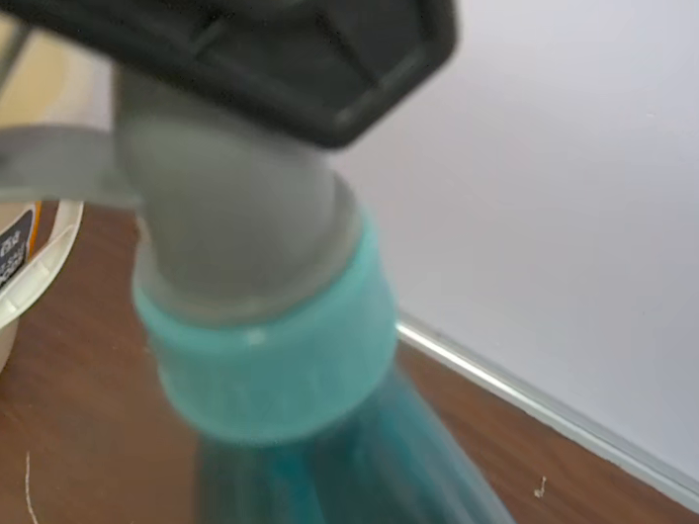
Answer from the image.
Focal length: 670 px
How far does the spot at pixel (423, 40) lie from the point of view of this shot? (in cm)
Around 7.4 centimetres.
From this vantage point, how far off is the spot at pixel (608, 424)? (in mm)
Around 529 millimetres.
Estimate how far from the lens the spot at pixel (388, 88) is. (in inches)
Around 2.9 inches.
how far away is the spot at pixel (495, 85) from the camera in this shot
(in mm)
Around 449 millimetres.
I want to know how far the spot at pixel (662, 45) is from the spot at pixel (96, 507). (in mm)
Around 398 millimetres.
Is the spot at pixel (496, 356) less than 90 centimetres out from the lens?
Yes.
